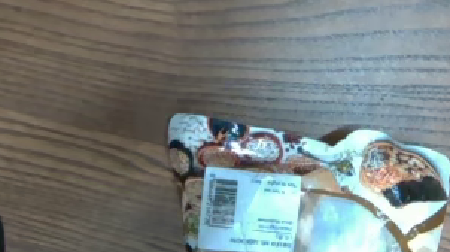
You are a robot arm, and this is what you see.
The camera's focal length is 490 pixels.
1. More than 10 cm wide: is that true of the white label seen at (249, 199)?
No
